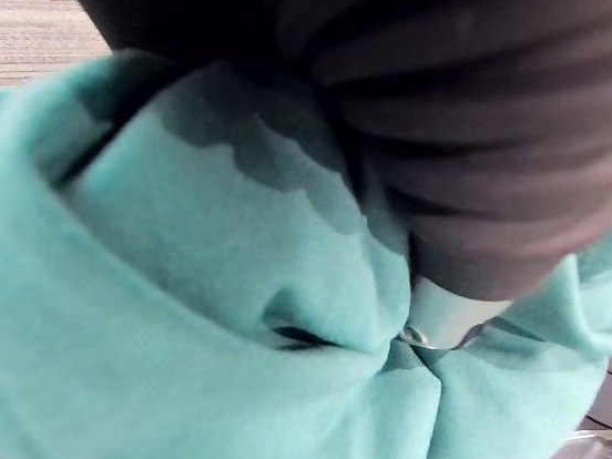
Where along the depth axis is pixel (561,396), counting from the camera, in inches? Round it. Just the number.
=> 4
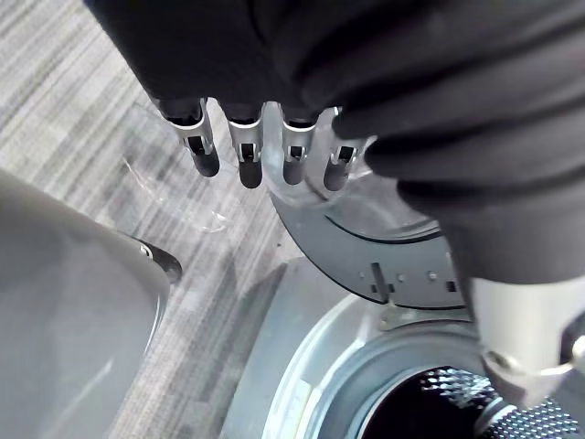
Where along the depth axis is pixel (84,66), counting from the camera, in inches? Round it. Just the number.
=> 22
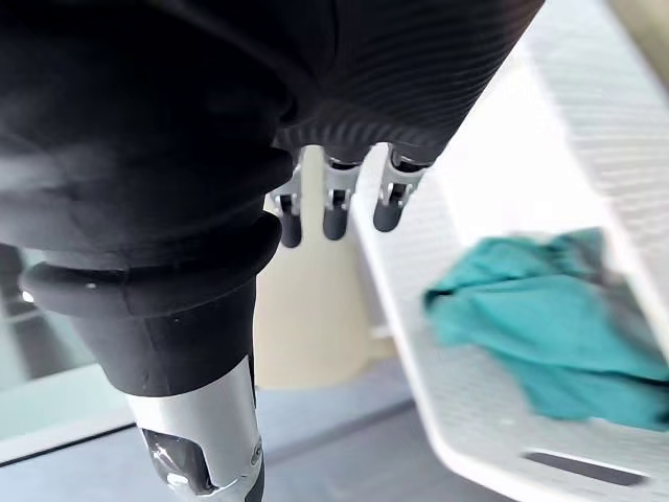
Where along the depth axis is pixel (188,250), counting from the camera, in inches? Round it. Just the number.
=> 2
